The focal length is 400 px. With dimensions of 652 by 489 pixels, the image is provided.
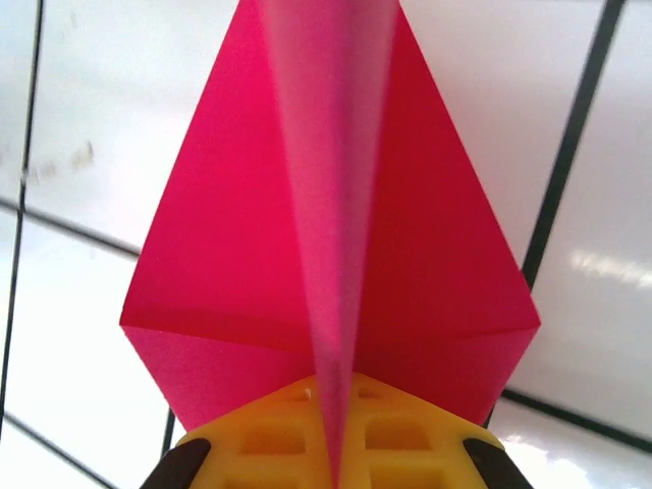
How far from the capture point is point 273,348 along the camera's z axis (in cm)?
8.3

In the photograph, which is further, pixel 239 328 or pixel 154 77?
pixel 154 77

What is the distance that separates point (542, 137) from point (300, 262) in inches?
2.61

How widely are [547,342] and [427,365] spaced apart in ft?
0.124

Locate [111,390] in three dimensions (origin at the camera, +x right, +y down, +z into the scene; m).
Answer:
(-0.087, 0.058, 0.162)

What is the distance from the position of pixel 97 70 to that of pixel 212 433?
0.486 feet

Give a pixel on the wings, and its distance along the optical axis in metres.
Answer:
[214, 256], 0.085 metres

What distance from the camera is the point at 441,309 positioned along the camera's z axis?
0.269ft

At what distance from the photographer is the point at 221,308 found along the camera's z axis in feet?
0.274

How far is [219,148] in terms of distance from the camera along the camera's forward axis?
8.9 centimetres

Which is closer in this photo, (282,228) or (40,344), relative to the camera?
(282,228)

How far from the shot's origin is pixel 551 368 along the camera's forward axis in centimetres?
10.0

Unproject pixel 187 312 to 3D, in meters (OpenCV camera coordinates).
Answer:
(-0.029, 0.013, 0.084)

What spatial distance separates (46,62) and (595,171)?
0.199 metres

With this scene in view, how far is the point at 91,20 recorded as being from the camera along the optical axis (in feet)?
0.498

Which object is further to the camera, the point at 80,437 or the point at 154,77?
the point at 80,437

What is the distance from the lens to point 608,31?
0.296ft

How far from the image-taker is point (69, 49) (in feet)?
0.516
